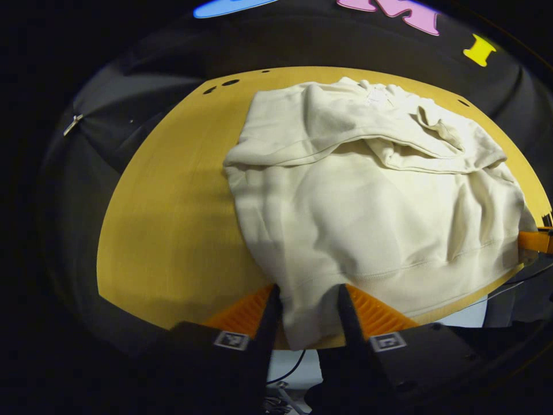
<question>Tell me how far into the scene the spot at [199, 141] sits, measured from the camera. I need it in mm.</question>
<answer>approximately 274 mm</answer>
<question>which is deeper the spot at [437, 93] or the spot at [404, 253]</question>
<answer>the spot at [437, 93]</answer>
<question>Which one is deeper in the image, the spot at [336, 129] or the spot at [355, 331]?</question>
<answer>the spot at [336, 129]</answer>
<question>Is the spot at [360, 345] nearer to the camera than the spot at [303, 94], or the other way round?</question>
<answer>the spot at [360, 345]</answer>
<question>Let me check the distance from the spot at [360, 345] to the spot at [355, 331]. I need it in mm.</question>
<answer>approximately 13 mm</answer>
